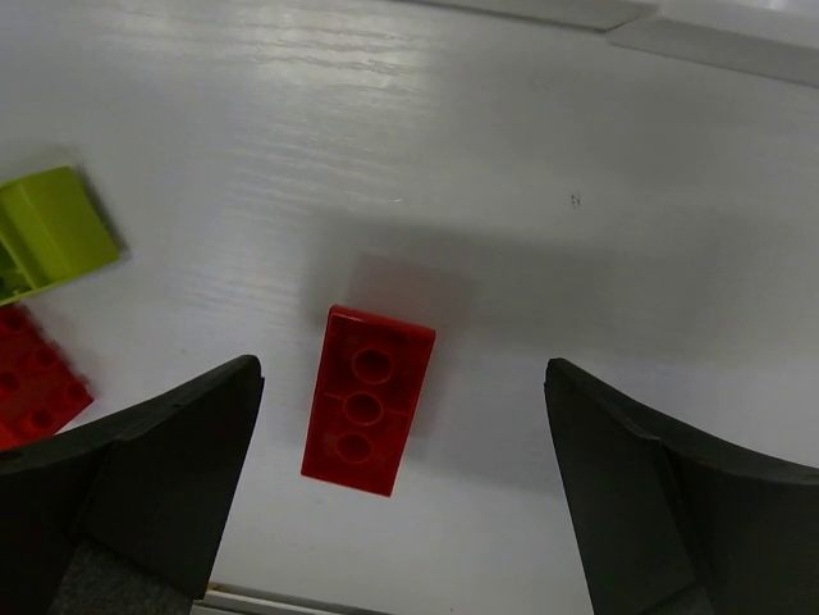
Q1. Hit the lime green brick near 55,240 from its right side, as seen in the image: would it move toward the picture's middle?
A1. No.

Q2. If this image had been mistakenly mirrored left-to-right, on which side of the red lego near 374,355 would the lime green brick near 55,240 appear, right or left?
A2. Right.

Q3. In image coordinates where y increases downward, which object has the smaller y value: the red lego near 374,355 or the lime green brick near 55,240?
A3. The lime green brick.

